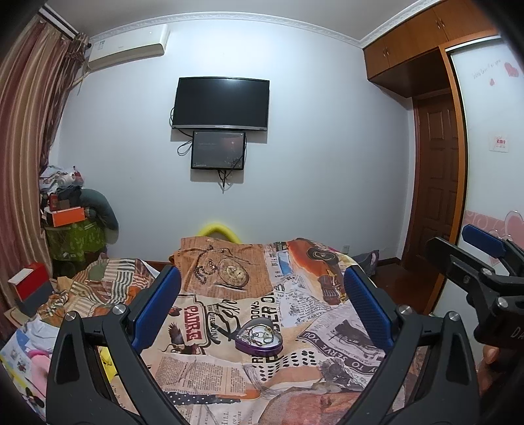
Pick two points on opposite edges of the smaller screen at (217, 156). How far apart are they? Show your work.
Real span: about 30.5 cm
Edges: (217, 171), (219, 130)
Span in the image = sqrt((219 - 217)^2 + (171 - 130)^2) = 41 px
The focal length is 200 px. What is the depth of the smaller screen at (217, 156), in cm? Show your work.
Distance = focal length * real span / span in the image = 200 * 30.5 / 41 = 148.8 cm
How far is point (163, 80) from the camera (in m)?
1.282
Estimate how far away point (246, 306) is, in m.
0.505
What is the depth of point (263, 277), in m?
0.804
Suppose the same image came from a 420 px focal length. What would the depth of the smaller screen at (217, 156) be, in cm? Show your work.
Distance = focal length * real span / span in the image = 420 * 30.5 / 41 = 312.4 cm
